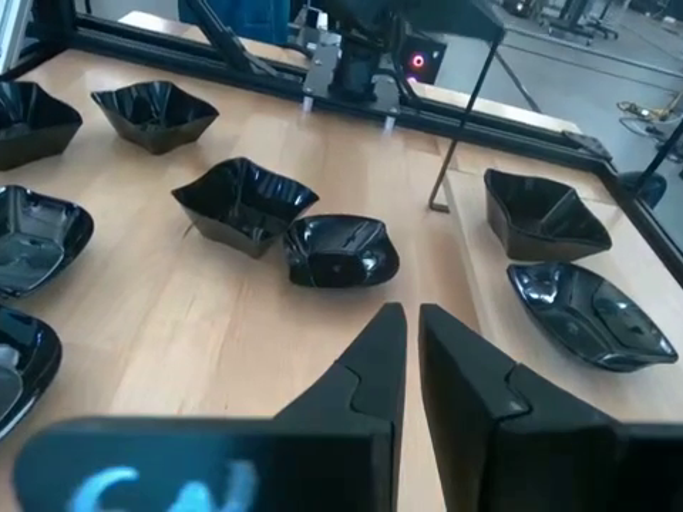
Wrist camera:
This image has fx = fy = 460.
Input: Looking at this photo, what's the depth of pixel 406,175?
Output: 516 mm.
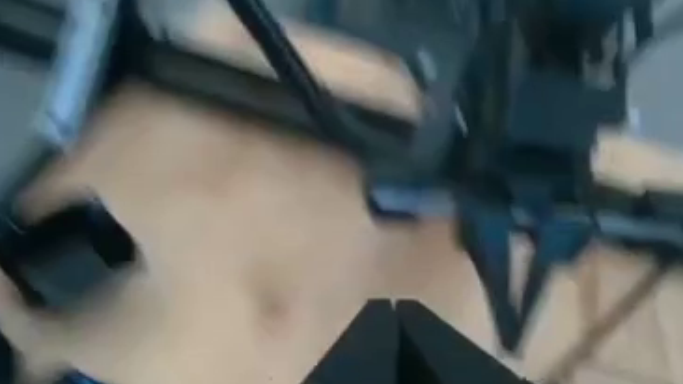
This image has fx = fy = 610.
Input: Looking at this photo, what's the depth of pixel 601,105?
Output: 299 mm.
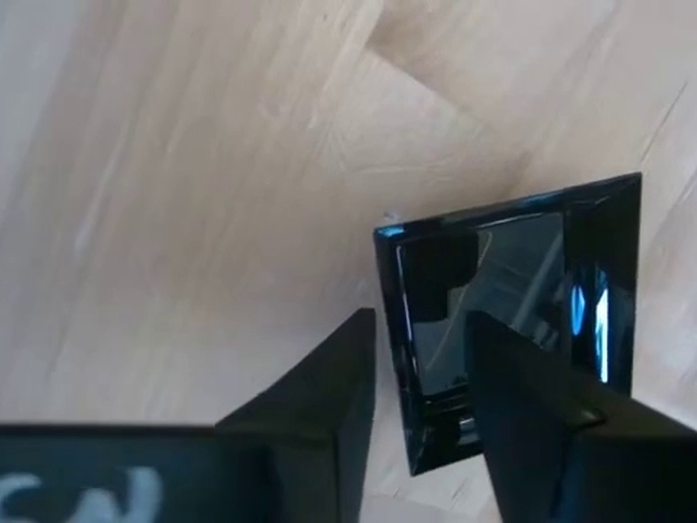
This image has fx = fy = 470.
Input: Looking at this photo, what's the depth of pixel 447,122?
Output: 105 mm.
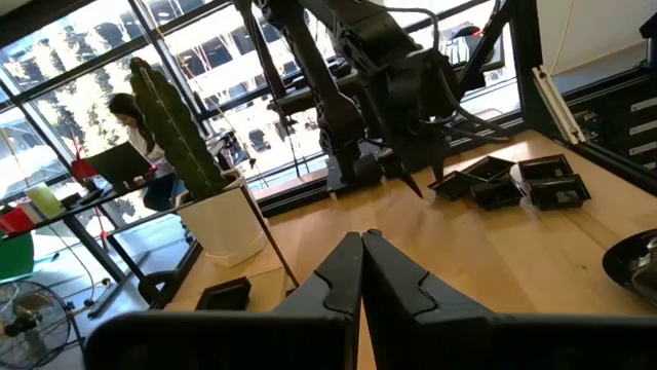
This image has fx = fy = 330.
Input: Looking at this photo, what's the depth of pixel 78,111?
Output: 3183 mm.
